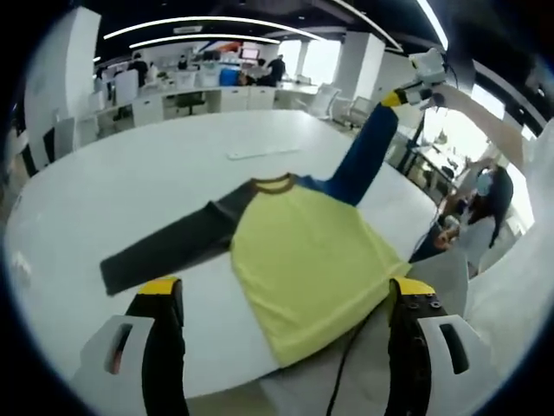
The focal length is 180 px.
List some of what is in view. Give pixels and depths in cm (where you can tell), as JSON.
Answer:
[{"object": "thin white strip", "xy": [264, 151], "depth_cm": 67.6}, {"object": "person", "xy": [485, 199]}, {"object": "grey mesh chair", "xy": [380, 363]}, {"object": "white table", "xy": [131, 165], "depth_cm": 48.6}]

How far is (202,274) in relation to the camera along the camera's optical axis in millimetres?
293

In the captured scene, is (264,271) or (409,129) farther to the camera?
(409,129)

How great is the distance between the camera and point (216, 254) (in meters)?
0.33

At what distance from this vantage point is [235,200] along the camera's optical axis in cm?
44.6

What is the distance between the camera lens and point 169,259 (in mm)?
293

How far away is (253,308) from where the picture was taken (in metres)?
0.27

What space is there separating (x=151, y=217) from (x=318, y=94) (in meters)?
2.59

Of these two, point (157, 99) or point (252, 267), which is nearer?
point (252, 267)

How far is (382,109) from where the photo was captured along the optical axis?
340 millimetres

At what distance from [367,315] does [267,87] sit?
8.908 feet

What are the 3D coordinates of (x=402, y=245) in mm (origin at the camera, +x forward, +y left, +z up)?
(426, -326, -119)

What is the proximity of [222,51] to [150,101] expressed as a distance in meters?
4.90

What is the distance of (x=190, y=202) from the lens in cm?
41.7

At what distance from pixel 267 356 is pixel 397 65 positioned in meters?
5.74

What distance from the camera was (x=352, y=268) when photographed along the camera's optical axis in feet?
1.17

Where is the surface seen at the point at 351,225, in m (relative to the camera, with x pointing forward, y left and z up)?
(0.450, -0.170, -0.059)
